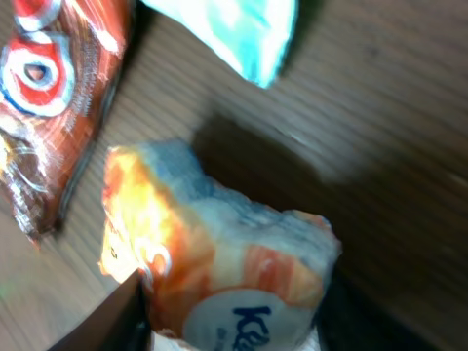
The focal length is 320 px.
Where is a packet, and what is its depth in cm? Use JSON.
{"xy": [233, 258], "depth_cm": 6.9}
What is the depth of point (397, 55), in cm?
7.8
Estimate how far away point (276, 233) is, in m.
0.073
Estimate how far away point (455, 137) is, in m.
0.075
